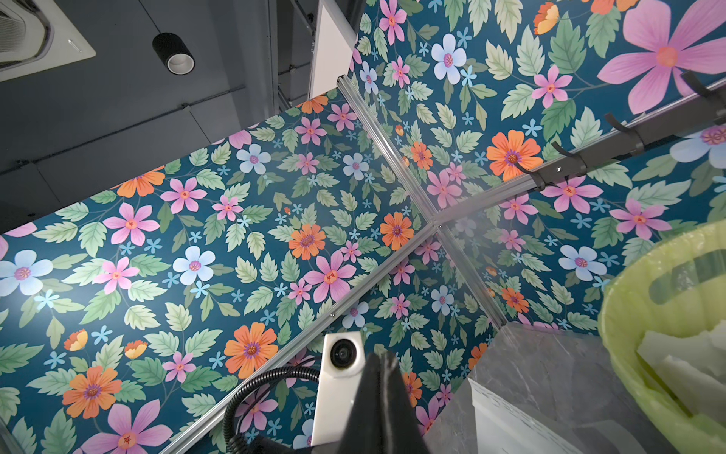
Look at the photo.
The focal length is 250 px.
Measured from the camera, the spot at [671, 141] is 369 millimeters away.
From where the picture was taken, the spot at [126, 387] is about 537 millimeters away.
When the spot at [176, 341] and the spot at [628, 311] are compared by distance to the camera, the closer is the spot at [628, 311].
With the spot at [503, 39] set to zero depth, the spot at [196, 334] sits at 148 millimeters.
Measured in 3D, the distance from the spot at [628, 311] to the spot at [671, 141] is 267 millimeters.
Seen from the camera, the spot at [669, 316] lies at a depth of 291 millimeters.
The distance of the spot at [503, 39] from the spot at [126, 387] is about 984 millimeters.
The distance from the spot at [669, 316] to the spot at [196, 334] is 833 millimeters.
